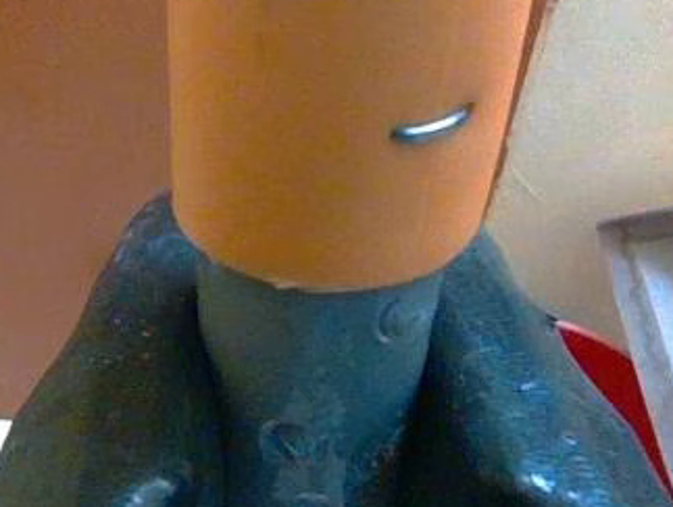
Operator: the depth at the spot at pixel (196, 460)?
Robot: 63 mm
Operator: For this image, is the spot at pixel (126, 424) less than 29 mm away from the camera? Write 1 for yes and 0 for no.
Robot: 0
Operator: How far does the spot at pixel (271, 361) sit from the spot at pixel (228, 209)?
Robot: 14 mm
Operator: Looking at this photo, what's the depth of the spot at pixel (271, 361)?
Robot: 66 mm
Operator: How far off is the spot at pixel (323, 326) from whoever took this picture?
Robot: 64 mm
